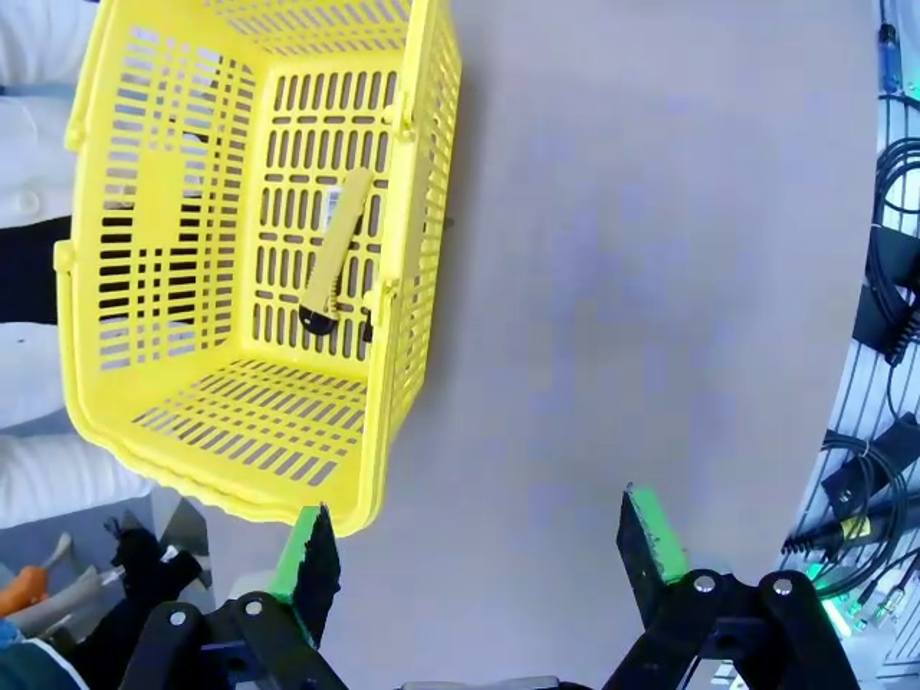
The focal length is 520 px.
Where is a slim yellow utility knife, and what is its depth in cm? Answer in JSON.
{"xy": [332, 256], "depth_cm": 42.2}
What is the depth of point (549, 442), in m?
0.430
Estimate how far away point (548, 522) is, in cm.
44.7
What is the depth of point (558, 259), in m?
0.396
